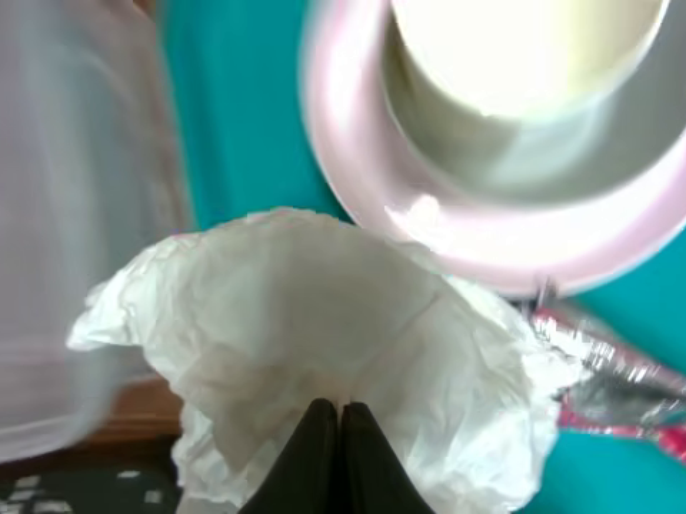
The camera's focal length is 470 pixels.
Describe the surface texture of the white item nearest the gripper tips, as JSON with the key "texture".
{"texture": "crumpled"}
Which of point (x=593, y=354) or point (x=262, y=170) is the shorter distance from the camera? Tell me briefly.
Closer: point (x=593, y=354)
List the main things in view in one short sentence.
A crumpled white sheet, a cup on a pink saucer, a shiny silver and red wrapper, a clear plastic container and dark gripper tips are in view.
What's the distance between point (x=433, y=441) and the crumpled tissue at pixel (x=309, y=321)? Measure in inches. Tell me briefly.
roughly 1.6 inches
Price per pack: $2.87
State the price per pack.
$2.87 per pack
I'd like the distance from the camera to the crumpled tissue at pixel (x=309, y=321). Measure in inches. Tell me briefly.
About 4.6 inches from the camera.
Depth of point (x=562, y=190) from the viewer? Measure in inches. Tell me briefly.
Its depth is about 8.4 inches.
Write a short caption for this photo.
Gripper reaching for crumpled white paper
